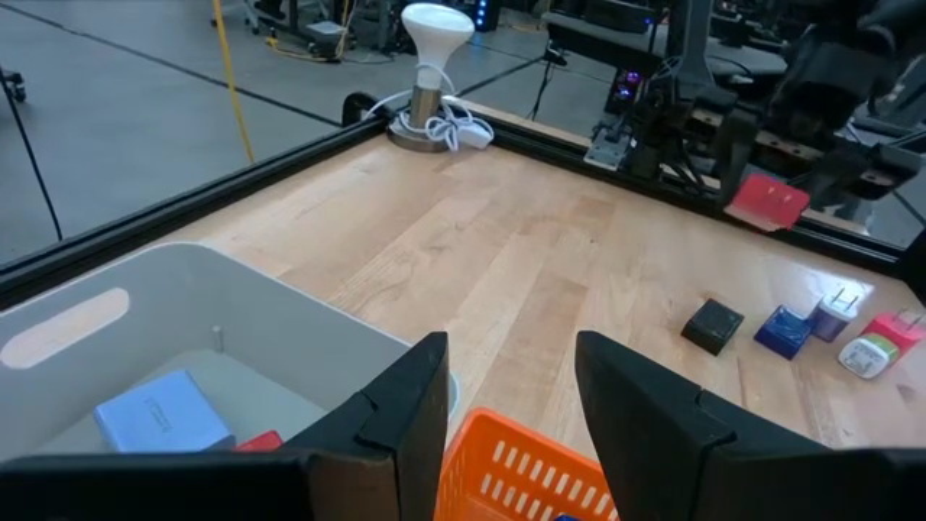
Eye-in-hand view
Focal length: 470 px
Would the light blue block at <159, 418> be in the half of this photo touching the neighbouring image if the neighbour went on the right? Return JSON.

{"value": "no"}

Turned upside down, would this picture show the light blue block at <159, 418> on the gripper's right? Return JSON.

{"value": "yes"}

